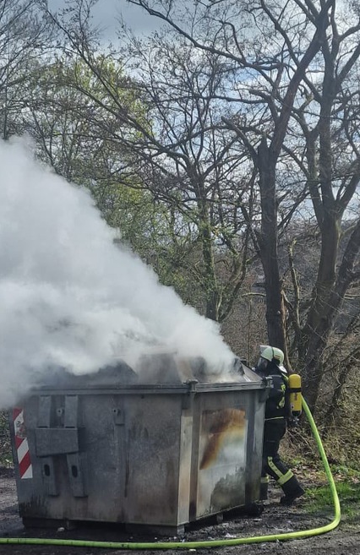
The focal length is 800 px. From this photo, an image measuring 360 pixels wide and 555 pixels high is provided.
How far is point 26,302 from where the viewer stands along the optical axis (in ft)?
24.0

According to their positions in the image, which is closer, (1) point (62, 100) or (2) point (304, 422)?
(2) point (304, 422)

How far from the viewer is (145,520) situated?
6872 mm

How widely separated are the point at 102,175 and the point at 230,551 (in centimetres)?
888

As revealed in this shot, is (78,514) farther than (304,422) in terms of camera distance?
No

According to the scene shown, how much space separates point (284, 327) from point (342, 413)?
6.01 feet

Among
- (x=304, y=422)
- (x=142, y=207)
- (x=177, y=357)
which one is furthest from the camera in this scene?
(x=142, y=207)

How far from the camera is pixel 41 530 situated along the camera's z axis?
745cm

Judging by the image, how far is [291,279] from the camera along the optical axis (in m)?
15.0

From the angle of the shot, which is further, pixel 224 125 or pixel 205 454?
pixel 224 125

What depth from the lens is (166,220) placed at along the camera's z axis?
14.8 m

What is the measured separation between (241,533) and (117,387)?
1.79 metres

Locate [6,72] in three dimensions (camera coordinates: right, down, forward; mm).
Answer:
(-3821, -4509, 17713)

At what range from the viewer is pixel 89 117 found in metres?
14.1

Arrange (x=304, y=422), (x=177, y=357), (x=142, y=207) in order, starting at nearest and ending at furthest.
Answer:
(x=177, y=357)
(x=304, y=422)
(x=142, y=207)

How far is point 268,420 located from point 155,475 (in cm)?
195

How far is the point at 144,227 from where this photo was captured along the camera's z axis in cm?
1499

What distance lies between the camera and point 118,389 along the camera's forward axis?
6948 mm

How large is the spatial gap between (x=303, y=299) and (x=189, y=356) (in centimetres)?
760

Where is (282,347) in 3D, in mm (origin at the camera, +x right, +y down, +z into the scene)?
(1682, 1153, 13160)

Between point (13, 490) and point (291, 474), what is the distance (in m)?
4.15

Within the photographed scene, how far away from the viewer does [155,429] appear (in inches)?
270

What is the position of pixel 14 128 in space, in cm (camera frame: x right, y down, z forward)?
(-360, -323, 1749)
